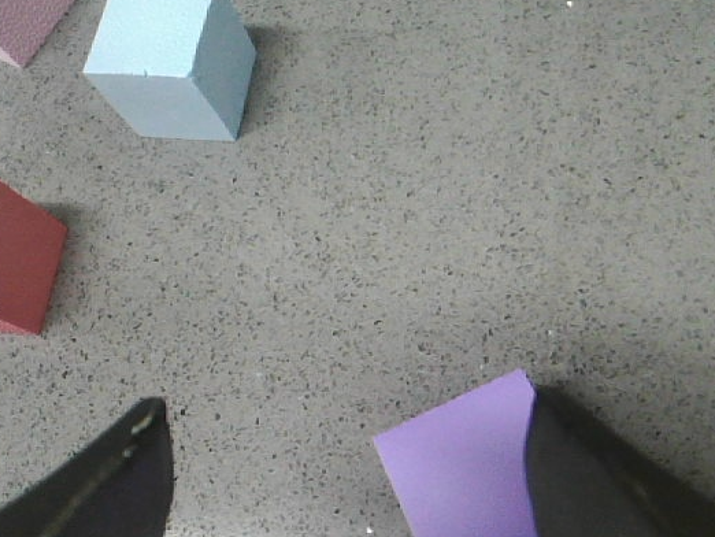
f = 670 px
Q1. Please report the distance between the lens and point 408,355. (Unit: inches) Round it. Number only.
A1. 13

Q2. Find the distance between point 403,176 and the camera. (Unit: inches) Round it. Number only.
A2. 14

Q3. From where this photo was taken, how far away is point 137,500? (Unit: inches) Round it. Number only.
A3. 4

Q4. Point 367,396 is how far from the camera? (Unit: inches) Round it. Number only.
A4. 12

